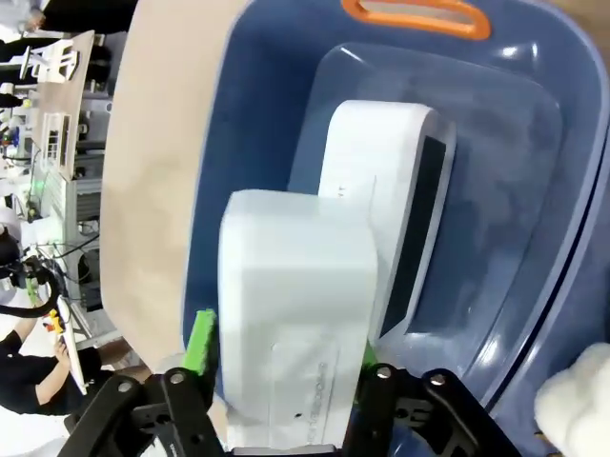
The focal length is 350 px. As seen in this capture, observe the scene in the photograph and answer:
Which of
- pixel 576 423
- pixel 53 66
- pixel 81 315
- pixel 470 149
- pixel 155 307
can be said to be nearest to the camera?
pixel 576 423

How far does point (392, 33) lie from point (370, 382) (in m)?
0.19

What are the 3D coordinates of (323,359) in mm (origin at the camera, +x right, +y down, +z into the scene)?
(6, 40, 108)

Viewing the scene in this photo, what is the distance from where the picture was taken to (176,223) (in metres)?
0.40

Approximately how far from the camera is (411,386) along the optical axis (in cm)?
10.0

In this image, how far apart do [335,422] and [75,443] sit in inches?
3.51

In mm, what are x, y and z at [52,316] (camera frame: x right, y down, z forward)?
(-1293, 416, 1399)

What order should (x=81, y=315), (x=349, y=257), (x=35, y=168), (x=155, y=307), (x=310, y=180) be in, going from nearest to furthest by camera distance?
(x=349, y=257) < (x=310, y=180) < (x=155, y=307) < (x=35, y=168) < (x=81, y=315)

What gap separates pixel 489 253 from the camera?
19.3cm

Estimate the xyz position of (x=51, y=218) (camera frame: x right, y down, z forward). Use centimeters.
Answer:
(-119.5, -7.9, 131.8)

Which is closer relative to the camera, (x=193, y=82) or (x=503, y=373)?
(x=503, y=373)

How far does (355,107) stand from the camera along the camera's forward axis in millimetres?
159

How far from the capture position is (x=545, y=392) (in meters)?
0.15

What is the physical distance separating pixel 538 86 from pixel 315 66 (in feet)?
0.53

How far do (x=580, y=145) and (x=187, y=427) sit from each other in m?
0.17

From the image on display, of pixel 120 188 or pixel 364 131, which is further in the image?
pixel 120 188

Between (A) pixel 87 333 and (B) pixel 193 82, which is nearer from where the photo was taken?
(B) pixel 193 82

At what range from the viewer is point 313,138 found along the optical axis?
25.8cm

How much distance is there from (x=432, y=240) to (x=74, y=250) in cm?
157.6

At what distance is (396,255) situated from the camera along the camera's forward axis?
15.6 centimetres

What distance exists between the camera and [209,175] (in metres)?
0.21

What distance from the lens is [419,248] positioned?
0.603 feet

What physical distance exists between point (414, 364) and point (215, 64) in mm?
340
